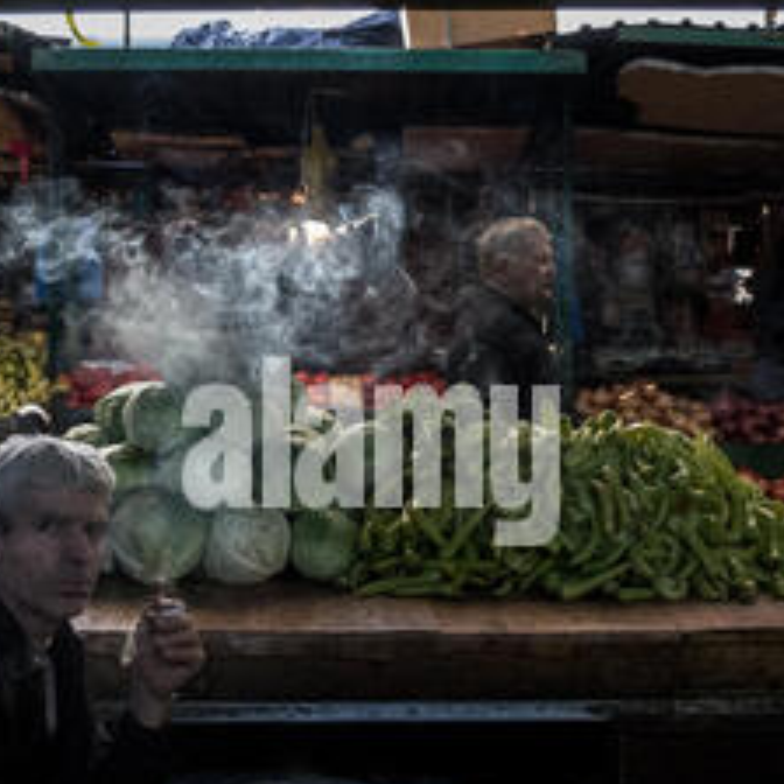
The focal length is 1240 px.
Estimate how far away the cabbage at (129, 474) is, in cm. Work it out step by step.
Edge pixels: (109, 446), (121, 498)
Actual size: about 17.6 cm
Size in pixels = sqrt((121 - 109)^2 + (498 - 446)^2) = 53 px
Depth = focal length * actual size / size in pixels = 1240 * 17.6 / 53 = 411.8 cm
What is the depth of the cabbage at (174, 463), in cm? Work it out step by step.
Edge pixels: (191, 429), (164, 490)
Actual size: about 21.9 cm
Size in pixels = sqrt((191 - 164)^2 + (490 - 429)^2) = 67 px
Depth = focal length * actual size / size in pixels = 1240 * 21.9 / 67 = 405.3 cm
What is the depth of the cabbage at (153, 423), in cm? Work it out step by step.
Edge pixels: (156, 381), (156, 454)
Actual size: about 24.1 cm
Size in pixels = 454 - 381 = 73 px
Depth = focal length * actual size / size in pixels = 1240 * 24.1 / 73 = 409.4 cm
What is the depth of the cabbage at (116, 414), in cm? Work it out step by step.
Edge pixels: (130, 381), (106, 442)
Actual size: about 23.0 cm
Size in pixels = sqrt((130 - 106)^2 + (442 - 381)^2) = 66 px
Depth = focal length * actual size / size in pixels = 1240 * 23.0 / 66 = 432.1 cm
